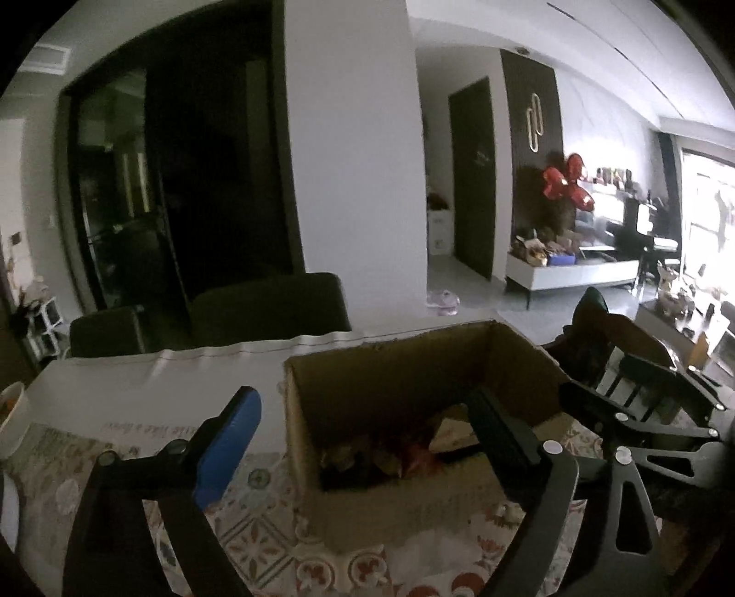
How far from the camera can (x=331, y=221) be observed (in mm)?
1209

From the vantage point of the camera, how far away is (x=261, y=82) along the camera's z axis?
94.4 cm

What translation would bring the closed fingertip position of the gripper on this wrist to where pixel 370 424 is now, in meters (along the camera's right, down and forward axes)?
(0.008, 0.096, 0.180)

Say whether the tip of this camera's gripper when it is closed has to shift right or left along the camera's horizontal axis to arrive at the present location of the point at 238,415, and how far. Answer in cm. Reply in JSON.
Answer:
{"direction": "left", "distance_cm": 4.7}

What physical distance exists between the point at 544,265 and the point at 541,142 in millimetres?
1135

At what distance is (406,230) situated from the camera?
1288mm

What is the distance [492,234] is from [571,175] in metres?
1.039

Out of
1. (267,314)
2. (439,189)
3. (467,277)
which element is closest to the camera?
(267,314)

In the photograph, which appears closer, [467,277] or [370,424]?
[370,424]

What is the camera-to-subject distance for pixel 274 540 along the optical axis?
0.211 metres

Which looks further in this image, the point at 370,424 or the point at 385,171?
the point at 385,171

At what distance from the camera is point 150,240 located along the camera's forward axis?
117.8cm

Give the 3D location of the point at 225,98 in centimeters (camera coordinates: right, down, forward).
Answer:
(-69.1, -106.6, 98.0)

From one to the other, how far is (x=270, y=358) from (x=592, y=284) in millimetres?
2852

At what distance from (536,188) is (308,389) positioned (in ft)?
8.542

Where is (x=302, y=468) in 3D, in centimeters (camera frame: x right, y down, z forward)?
(-4.0, 10.2, 16.1)

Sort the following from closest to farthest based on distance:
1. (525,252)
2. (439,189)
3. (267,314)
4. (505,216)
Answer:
(267,314)
(525,252)
(505,216)
(439,189)

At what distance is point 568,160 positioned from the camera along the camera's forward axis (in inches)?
72.20

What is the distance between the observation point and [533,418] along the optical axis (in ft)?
0.782

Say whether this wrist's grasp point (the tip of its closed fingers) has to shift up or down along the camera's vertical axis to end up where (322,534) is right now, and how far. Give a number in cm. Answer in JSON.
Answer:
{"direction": "down", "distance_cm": 13.7}

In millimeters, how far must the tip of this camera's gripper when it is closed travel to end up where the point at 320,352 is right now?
134

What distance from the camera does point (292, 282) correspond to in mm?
603

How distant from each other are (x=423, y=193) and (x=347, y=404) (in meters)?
1.175

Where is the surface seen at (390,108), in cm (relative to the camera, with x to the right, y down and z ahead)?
(11.7, -90.4, 101.5)

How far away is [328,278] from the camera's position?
611mm

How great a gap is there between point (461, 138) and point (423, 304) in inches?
92.43
